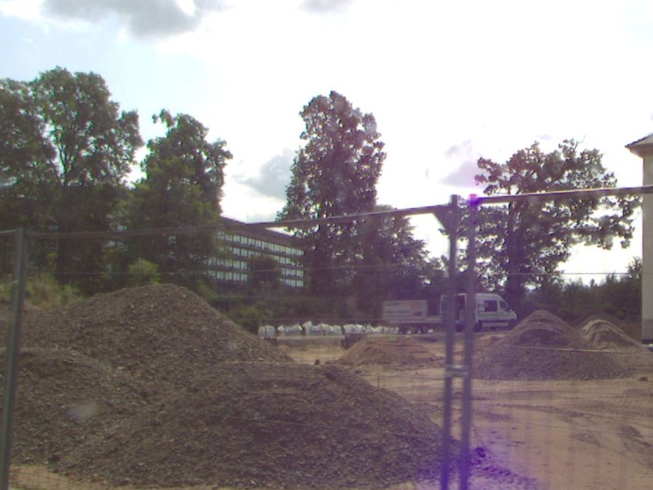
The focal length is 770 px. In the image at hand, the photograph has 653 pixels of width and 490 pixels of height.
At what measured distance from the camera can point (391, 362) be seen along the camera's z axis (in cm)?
2897

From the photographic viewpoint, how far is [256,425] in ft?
29.8

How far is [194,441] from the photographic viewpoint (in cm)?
901

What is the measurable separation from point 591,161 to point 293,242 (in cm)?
3107

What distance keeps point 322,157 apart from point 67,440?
66.5m

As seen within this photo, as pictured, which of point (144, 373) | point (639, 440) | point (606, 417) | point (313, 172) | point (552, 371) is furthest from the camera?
point (313, 172)

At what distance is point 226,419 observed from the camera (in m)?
9.24

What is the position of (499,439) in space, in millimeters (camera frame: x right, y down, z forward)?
(2583, 2805, 11271)

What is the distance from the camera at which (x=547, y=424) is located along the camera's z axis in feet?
41.5

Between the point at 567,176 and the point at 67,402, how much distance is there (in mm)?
68218

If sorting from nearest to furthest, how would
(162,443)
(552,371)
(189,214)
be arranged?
(162,443), (552,371), (189,214)

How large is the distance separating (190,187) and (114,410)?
230ft

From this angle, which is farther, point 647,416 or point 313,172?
point 313,172

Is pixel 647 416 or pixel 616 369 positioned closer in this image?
pixel 647 416

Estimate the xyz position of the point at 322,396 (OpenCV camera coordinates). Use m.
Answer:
(-0.03, 1.78, 9.52)

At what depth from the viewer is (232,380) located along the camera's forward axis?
9889 mm

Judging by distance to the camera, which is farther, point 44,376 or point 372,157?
point 372,157

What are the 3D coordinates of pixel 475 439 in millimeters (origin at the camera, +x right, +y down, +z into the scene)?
(2251, 2832, 11442)

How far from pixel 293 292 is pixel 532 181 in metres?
26.8

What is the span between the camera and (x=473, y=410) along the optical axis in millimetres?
15005

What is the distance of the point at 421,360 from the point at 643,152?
1648cm

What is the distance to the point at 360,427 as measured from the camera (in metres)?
9.22

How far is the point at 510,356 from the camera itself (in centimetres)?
2271
